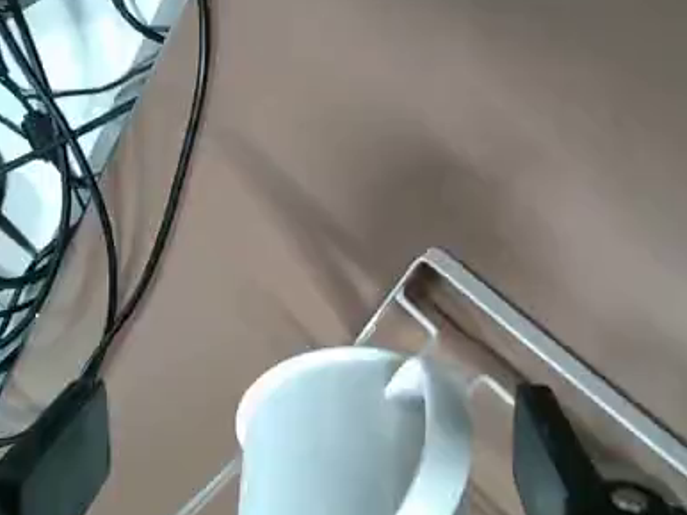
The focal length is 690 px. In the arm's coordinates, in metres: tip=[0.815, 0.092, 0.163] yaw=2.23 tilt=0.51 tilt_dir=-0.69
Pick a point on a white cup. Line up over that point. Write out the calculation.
White cup: pixel (355, 435)
Going straight down, the gripper lands at: (522, 208)
Error right in the image ≈ -0.007 m
Error up in the image ≈ -0.032 m
Image right, in the arm's axes = (cos(yaw), sin(yaw)) = (cos(2.23), sin(2.23)) = (-0.612, 0.790)
Image up, in the arm's axes = (-sin(yaw), cos(yaw)) = (-0.790, -0.612)
Move = error right × image right + error up × image up = -0.007 × (-0.612, 0.790) + (-0.032) × (-0.790, -0.612) = (0.030, 0.014) m
Goal = tip + move = (0.815, 0.092) + (0.030, 0.014) = (0.845, 0.106) m
Distance to move = √(0.030² + 0.014²) = 0.033 m
Lined up already (within 0.02 m)? 0.033 ≥ 0.02, so no
